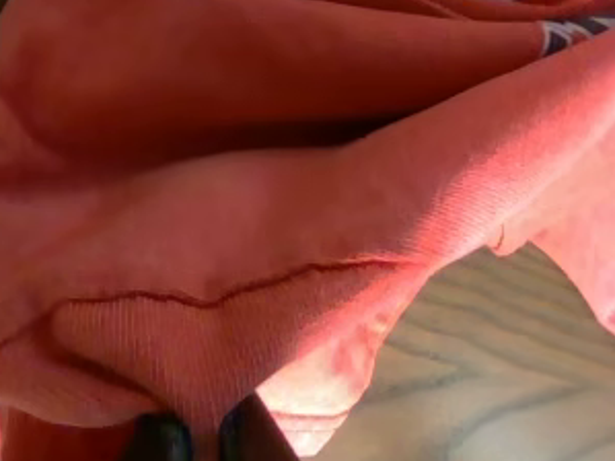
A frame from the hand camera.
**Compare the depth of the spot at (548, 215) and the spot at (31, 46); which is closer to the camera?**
The spot at (31, 46).

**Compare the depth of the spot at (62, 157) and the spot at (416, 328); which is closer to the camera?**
The spot at (62, 157).

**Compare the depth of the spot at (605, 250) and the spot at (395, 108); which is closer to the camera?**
The spot at (395, 108).

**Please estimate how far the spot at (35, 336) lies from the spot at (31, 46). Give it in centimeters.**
6.8 cm.

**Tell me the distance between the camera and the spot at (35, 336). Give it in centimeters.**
10.6 cm.

